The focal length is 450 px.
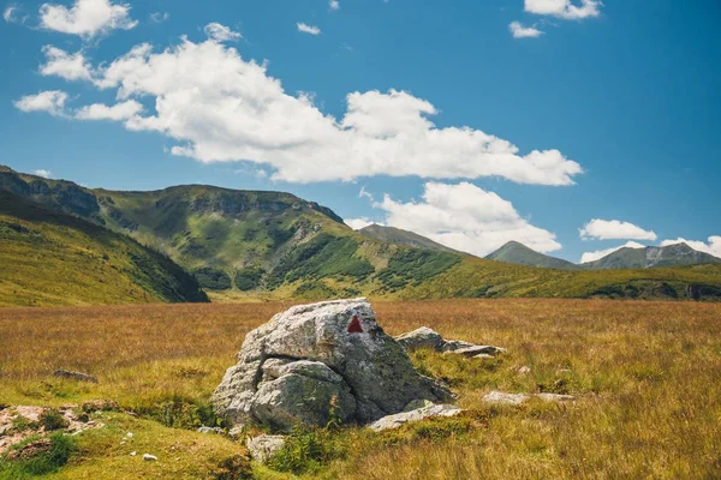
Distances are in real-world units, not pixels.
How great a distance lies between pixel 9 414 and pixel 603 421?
1073 cm

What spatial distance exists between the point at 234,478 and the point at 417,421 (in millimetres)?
3723

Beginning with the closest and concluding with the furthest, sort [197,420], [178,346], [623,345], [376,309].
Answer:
1. [197,420]
2. [623,345]
3. [178,346]
4. [376,309]

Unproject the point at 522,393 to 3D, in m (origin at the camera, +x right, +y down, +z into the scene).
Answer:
(4.18, 3.96, 11.64)

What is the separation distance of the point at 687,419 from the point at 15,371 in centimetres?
1711

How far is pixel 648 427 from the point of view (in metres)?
6.94

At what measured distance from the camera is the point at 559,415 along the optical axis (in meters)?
8.35

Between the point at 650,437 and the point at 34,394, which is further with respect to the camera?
the point at 34,394

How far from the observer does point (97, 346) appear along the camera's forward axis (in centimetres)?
1944

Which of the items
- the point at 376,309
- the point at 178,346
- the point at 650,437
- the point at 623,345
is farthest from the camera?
the point at 376,309

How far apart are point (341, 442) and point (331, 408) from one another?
169 cm

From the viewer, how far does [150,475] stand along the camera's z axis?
20.5ft

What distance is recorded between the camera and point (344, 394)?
10.9m

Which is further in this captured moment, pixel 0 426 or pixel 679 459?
pixel 0 426

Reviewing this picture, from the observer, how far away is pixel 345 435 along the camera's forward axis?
9297 mm

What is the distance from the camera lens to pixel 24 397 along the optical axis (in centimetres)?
1055

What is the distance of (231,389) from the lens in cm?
1185

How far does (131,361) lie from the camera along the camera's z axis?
15.8m

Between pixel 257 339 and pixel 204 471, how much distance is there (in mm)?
6683

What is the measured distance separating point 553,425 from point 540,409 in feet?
4.93

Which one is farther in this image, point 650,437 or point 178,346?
point 178,346

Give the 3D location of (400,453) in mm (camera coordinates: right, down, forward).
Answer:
(644, 3414, 7207)

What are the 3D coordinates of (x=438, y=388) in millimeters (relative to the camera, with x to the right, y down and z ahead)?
(2054, 3932, 11930)
